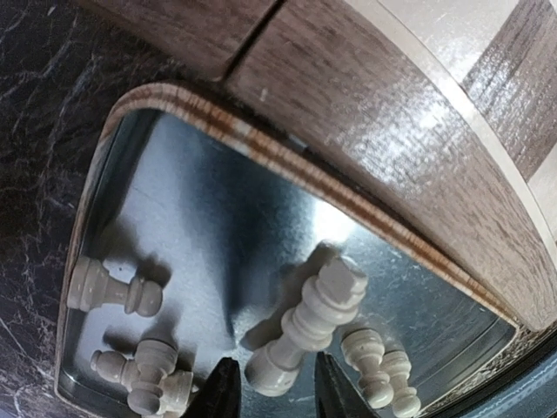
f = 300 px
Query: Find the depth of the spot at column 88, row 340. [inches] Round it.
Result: Approx. 4 in
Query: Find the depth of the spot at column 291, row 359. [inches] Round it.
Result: Approx. 3 in
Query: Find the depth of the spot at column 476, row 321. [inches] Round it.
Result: Approx. 4 in
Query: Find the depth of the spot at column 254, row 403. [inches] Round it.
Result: Approx. 5 in
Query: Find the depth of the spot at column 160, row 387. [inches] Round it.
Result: Approx. 4 in
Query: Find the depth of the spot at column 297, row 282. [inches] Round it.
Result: Approx. 3 in
